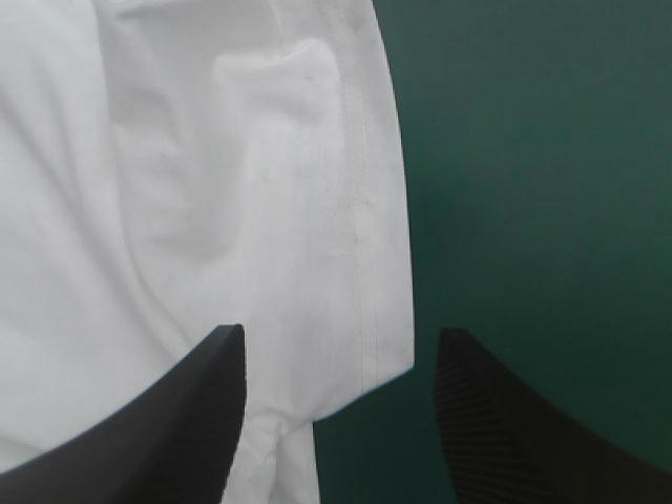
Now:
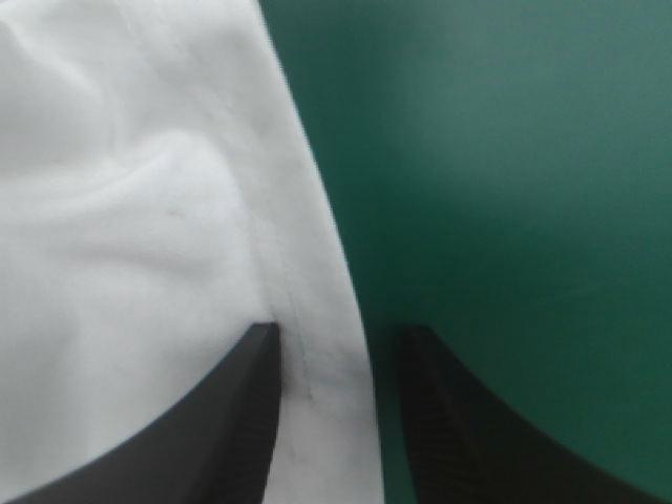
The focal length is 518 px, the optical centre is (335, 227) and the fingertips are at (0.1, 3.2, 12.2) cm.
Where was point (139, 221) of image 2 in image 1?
[289, 81]
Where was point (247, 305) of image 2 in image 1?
[336, 140]
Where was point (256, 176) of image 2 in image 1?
[350, 57]
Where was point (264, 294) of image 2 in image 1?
[346, 134]
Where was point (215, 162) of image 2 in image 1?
[328, 54]
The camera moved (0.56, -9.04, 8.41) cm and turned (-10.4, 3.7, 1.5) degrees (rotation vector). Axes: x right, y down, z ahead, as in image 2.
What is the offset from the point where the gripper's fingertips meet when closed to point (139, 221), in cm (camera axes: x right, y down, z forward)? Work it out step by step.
In image 1: (289, 81)
Lens distortion: small
Without the rotation = (289, 81) rotated by (10.4, -3.7, -1.5) degrees = (245, -27)
Disparity in y = -27 - 221 = -248 px
Pixels from centre = -27 - 227 = -254 px
Depth = (focal length * move down - pixels from centre * move ahead) / disparity = (518 * (-9.04) - (-254) * 8.41) / (-248) = (-4682.72 - (-2136.14)) / (-248) = -2546.58 / (-248) = 10.3 cm
Right of the camera = (x - centre x) * depth / focal length = (139 - 335) * 10.3 / 518 = -3.9 cm
Down from the camera = (y - centre y) * depth / focal length = (221 - 227) * 10.3 / 518 = -0.1 cm
Offset = (right, down, depth) - fingertips = (-3.9, -0.1, 10.3) - (0.1, 3.2, 12.2) = (-4.0, -3.3, -1.9) cm
Between the fingers? no
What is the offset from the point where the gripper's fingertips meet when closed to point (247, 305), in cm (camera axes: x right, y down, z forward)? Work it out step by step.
In image 1: (336, 140)
Lens distortion: small
Without the rotation = (336, 140) rotated by (10.4, -3.7, -1.5) degrees = (298, 39)
Disparity in y = 39 - 305 = -266 px
Pixels from centre = 39 - 227 = -188 px
Depth = (focal length * move down - pixels from centre * move ahead) / disparity = (518 * (-9.04) - (-188) * 8.41) / (-266) = (-4682.72 - (-1581.08)) / (-266) = -3101.64 / (-266) = 11.7 cm
Right of the camera = (x - centre x) * depth / focal length = (247 - 335) * 11.7 / 518 = -2.0 cm
Down from the camera = (y - centre y) * depth / focal length = (305 - 227) * 11.7 / 518 = 1.8 cm
Offset = (right, down, depth) - fingertips = (-2.0, 1.8, 11.7) - (0.1, 3.2, 12.2) = (-2.1, -1.4, -0.5) cm
Between the fingers? maybe
